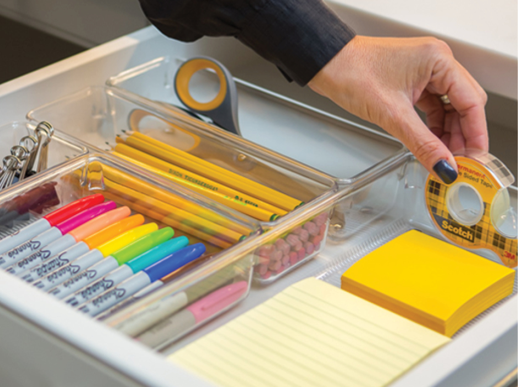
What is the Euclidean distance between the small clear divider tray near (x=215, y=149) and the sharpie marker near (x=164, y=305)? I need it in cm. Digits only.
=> 20.8
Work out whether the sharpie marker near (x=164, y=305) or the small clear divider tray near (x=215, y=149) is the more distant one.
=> small clear divider tray
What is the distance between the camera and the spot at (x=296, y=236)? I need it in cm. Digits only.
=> 75.6
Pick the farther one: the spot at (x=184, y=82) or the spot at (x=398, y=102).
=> spot at (x=184, y=82)
